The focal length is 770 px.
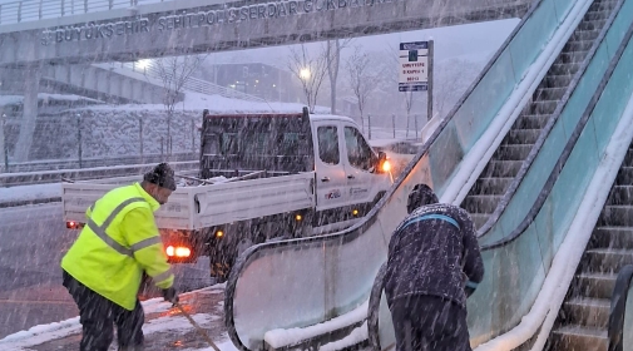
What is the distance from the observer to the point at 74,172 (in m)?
25.1

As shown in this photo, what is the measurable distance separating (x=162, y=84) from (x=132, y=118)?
215 inches

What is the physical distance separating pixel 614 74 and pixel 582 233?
2.66 meters

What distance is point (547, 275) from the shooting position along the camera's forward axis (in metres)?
7.48

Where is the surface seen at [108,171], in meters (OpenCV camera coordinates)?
(-7.44, -0.16, 27.41)

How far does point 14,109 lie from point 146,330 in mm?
44388

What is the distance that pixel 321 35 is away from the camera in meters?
28.7

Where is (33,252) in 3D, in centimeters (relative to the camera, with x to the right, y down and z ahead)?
(-493, 134, 1332)

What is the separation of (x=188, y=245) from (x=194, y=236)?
0.13 m

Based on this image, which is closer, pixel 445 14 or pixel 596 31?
pixel 596 31

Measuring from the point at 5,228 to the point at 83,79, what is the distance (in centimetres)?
3264

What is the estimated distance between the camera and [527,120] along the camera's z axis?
36.3 feet

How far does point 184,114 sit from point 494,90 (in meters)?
40.0

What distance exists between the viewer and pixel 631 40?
1012cm

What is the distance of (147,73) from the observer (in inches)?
2139

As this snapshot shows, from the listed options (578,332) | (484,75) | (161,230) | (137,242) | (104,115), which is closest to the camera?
(137,242)

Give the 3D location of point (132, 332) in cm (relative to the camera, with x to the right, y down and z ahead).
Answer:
(-145, 124, 604)

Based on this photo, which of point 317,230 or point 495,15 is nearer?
point 317,230

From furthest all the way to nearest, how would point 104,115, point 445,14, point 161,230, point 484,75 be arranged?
point 104,115 → point 445,14 → point 484,75 → point 161,230

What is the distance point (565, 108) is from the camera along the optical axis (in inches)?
362

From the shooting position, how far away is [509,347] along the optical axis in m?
6.50

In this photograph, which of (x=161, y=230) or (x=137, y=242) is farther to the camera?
(x=161, y=230)

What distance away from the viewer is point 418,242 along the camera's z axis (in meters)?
4.90
